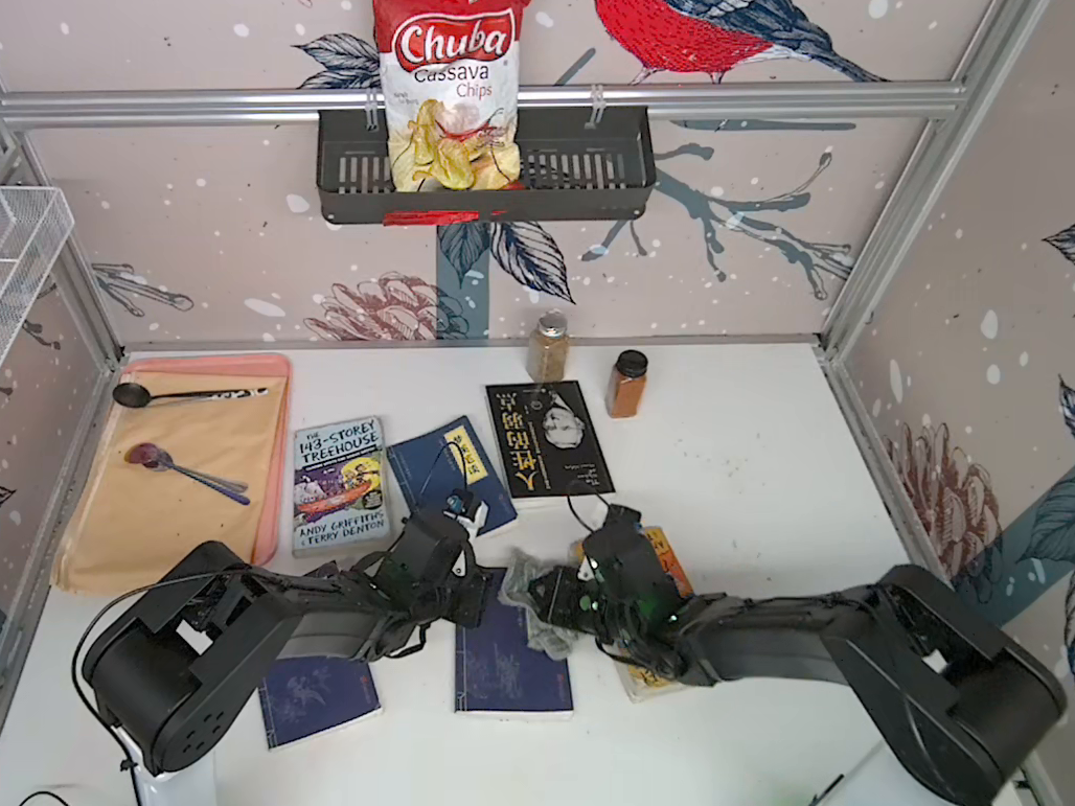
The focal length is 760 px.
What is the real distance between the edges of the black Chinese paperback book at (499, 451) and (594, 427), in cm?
14.8
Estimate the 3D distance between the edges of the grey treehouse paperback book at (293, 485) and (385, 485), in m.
0.127
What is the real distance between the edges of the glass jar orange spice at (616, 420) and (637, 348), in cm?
11.8
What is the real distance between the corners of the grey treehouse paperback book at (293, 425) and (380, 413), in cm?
12.7
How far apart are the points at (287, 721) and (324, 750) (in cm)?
5.2
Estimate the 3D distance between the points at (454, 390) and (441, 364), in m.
0.073
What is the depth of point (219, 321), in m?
1.252
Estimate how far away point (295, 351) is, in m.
1.246
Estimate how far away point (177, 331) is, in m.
1.264
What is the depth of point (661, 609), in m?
0.742
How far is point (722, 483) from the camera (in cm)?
106.2
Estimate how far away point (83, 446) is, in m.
1.177
